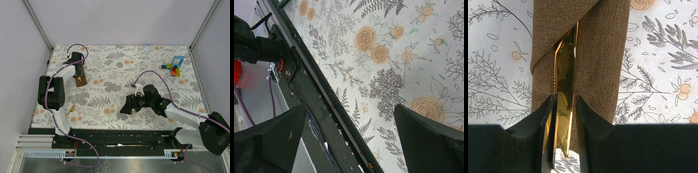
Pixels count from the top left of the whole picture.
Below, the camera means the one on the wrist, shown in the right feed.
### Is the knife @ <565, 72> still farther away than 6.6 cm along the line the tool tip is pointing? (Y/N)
N

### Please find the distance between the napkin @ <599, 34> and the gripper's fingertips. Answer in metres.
About 0.063 m

